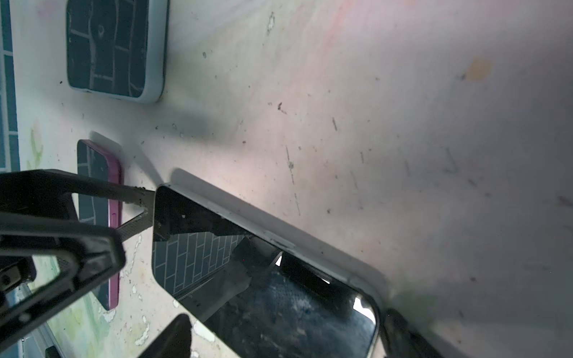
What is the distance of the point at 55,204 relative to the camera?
0.132m

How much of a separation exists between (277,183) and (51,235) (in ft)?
0.277

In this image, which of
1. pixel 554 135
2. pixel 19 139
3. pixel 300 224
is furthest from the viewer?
pixel 19 139

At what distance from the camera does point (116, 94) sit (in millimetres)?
177

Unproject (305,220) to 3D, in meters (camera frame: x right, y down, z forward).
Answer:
(0.009, 0.018, 0.112)

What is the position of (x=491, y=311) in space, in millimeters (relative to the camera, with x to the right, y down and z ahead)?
(66, 40, 78)

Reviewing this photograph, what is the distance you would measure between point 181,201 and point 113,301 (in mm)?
154

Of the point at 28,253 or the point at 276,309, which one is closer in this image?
the point at 28,253

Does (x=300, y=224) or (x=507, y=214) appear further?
(x=300, y=224)

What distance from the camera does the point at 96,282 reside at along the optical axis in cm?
8.4

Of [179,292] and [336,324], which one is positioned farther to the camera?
[179,292]

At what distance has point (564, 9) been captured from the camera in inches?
2.60

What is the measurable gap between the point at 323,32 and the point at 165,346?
4.71 inches

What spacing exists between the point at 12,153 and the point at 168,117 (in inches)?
19.62

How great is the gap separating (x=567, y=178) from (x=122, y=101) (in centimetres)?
25.3

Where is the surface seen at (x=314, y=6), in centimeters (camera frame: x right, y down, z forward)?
(1.2, -6.6, 10.3)

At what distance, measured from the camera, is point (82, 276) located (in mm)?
83

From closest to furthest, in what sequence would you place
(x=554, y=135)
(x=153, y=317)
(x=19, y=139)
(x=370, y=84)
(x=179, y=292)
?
(x=554, y=135)
(x=370, y=84)
(x=179, y=292)
(x=153, y=317)
(x=19, y=139)

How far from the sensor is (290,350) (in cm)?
12.0

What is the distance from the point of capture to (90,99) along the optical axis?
9.07 inches

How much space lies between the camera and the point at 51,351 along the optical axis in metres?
0.367

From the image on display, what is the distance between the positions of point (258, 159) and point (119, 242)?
0.067 metres

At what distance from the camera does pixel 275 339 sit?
0.409 ft
